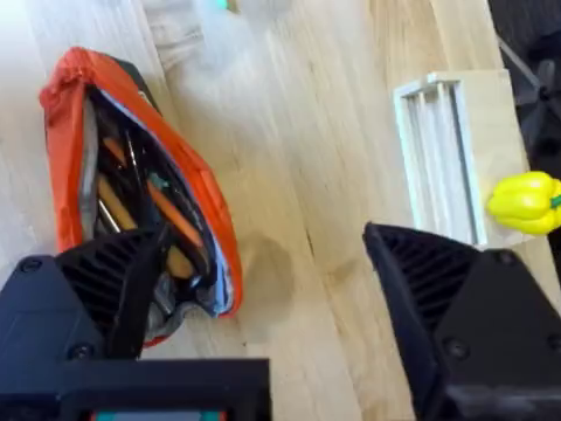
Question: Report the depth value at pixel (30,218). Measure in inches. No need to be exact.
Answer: 13

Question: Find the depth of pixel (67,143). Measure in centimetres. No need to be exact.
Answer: 29

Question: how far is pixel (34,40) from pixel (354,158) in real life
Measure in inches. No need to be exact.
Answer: 12

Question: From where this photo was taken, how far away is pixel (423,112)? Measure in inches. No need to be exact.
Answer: 19

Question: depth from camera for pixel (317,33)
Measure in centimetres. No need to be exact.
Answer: 44

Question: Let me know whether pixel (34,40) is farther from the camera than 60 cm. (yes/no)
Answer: no

